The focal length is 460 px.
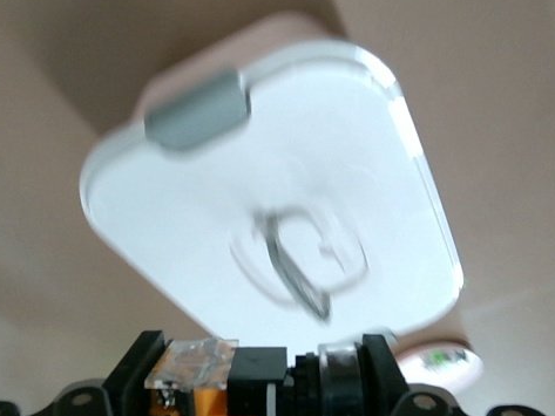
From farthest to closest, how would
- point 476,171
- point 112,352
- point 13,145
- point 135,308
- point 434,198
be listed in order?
point 112,352
point 135,308
point 476,171
point 13,145
point 434,198

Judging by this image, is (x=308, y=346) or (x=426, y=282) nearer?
(x=426, y=282)

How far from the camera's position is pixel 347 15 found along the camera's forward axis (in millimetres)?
402

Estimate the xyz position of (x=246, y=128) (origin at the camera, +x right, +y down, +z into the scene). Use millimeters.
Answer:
(-19, -51, 288)

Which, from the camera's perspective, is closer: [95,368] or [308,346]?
[308,346]

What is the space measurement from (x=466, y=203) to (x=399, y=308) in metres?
0.209

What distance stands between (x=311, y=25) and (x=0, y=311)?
0.542m

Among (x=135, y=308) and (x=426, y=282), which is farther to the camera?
(x=135, y=308)

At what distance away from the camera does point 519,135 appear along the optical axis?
0.512m

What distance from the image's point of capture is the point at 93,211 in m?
0.321

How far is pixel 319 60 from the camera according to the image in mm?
267

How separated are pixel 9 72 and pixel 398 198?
1.160 ft

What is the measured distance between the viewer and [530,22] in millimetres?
423

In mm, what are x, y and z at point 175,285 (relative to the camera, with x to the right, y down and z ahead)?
(-84, 64, 382)

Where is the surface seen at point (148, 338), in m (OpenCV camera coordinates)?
(-0.042, 0.043, 0.151)

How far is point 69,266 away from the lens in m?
0.569

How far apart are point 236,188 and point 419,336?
576 mm

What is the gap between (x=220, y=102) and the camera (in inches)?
10.77

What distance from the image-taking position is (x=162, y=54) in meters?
0.408

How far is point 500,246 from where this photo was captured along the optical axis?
639 mm

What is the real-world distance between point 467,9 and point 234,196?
284 mm

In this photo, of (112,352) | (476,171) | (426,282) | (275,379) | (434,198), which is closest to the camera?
(275,379)

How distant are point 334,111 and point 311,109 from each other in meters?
0.016
